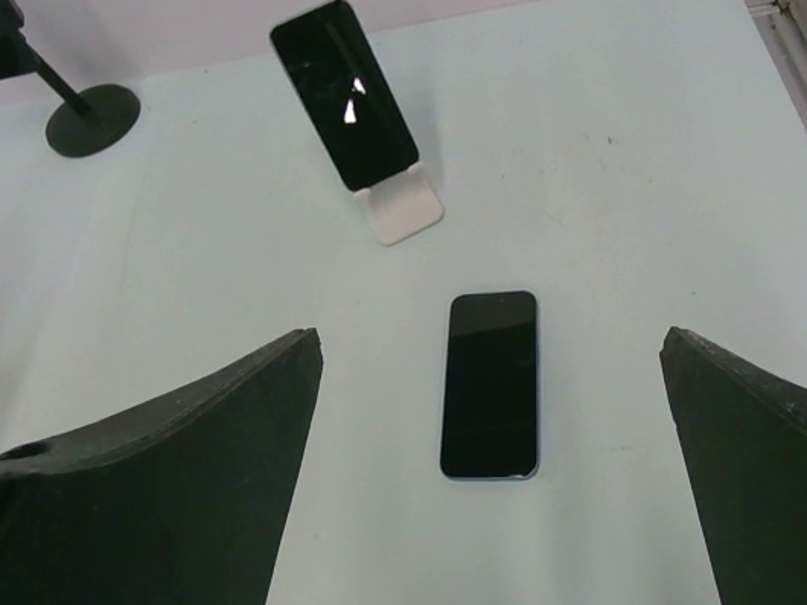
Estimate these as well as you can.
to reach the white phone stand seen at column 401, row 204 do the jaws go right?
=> No
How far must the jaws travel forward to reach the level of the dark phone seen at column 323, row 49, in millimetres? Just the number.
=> 350
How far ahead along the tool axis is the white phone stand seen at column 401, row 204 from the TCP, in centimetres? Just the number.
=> 31.5
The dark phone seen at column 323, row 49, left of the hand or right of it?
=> left
